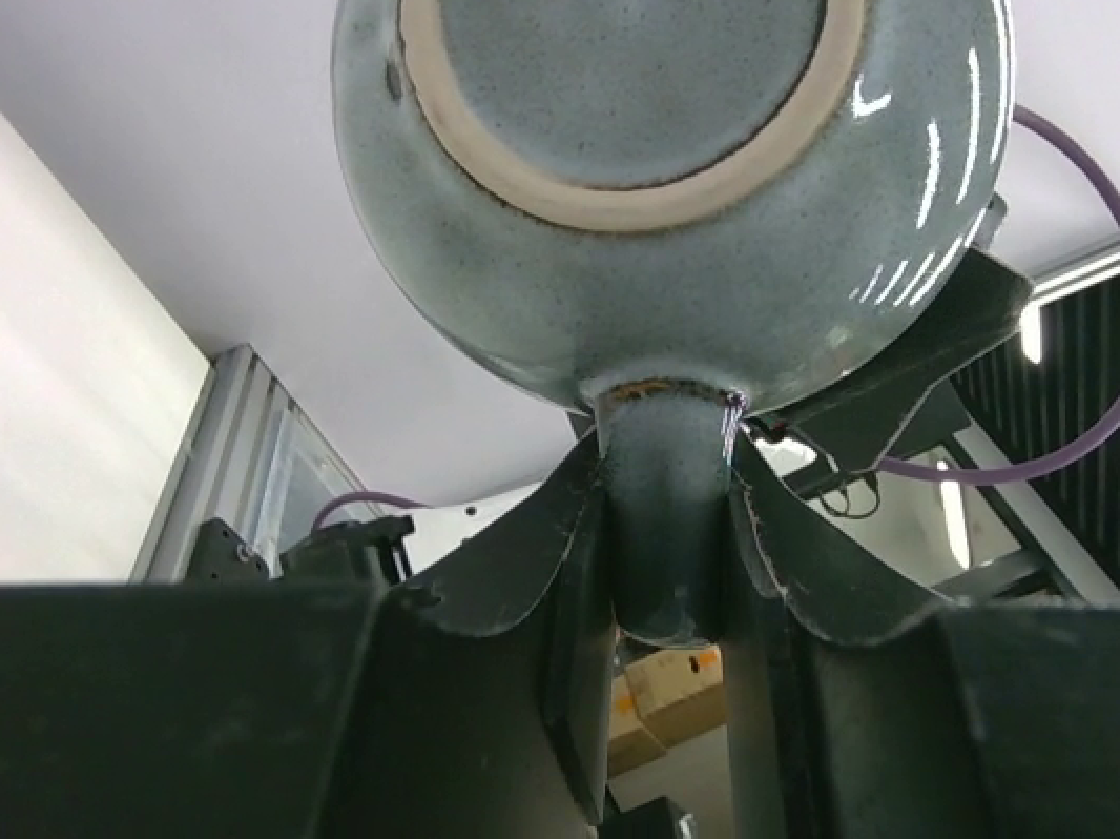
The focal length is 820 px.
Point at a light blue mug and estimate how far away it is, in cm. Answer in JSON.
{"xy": [675, 83], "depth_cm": 9.9}
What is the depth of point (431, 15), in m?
0.100
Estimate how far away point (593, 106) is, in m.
0.100
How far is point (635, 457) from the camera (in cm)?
11.2
